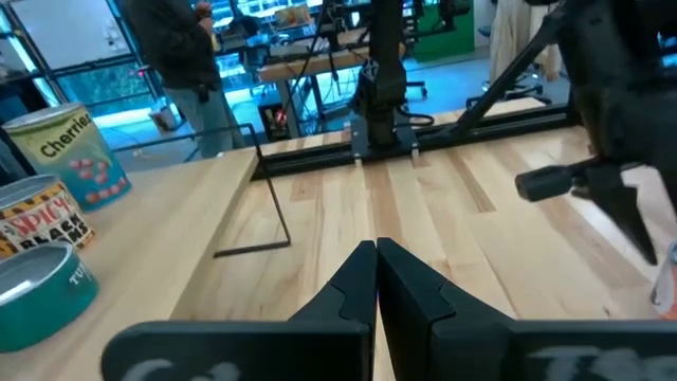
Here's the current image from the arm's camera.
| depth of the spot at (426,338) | 0.06 m. |
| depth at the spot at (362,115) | 0.65 m. |
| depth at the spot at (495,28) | 2.50 m. |
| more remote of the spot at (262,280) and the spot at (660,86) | The spot at (262,280). |
